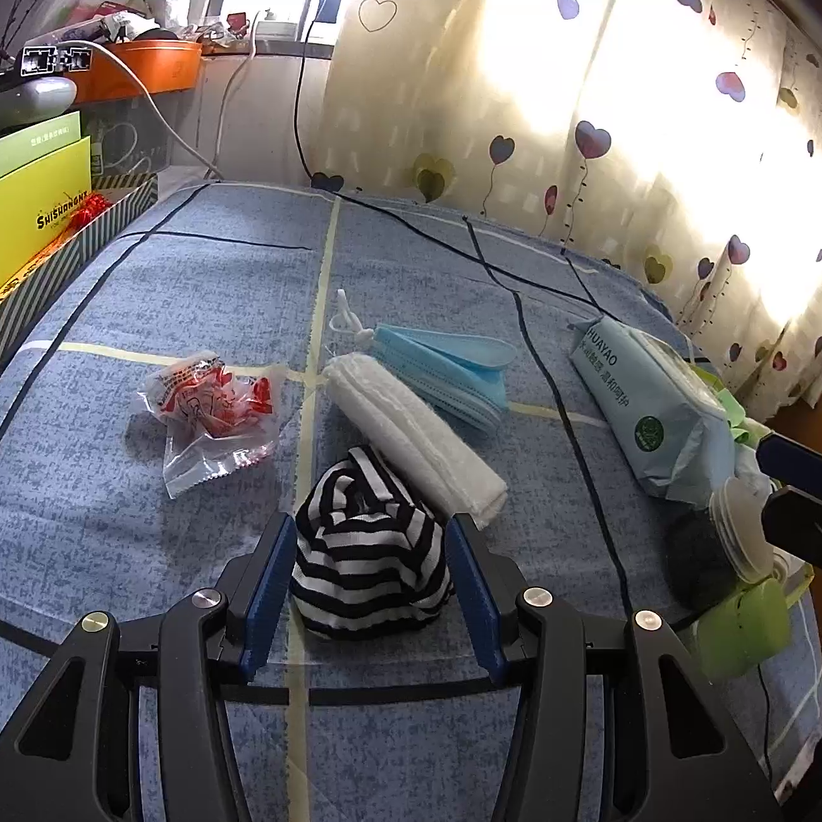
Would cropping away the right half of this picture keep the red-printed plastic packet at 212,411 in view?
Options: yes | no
yes
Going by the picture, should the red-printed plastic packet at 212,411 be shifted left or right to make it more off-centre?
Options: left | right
left
